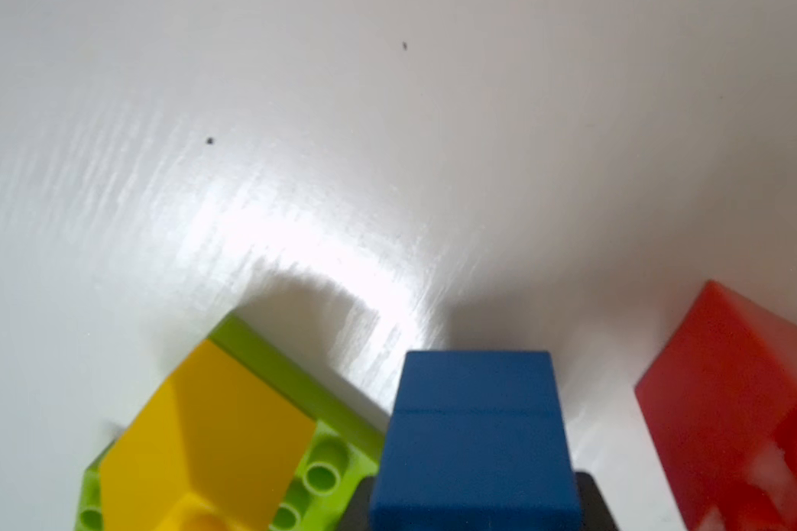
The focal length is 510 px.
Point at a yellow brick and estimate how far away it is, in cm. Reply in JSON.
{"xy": [199, 467], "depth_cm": 9.4}
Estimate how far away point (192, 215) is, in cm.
11.1
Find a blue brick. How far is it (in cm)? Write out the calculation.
Location: (474, 500)
Edge pixels: (370, 513), (579, 516)
Size in pixels = sqrt((579 - 370)^2 + (516 - 513)^2) = 209 px
True size ≈ 3.0 cm
Depth = focal length * true size / size in pixels = 510 * 3.0 / 209 = 7.3 cm
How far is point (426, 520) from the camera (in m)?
0.074
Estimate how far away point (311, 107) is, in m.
0.103
